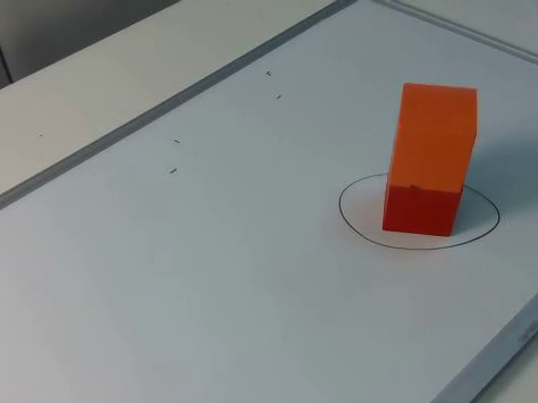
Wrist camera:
the orange cube longest visible dimension: 10.7 cm.
grip width for the orange cube: 4.9 cm.
true distance the circle seen at (x=362, y=198) to the orange cube seen at (x=435, y=136): 11.0 cm.
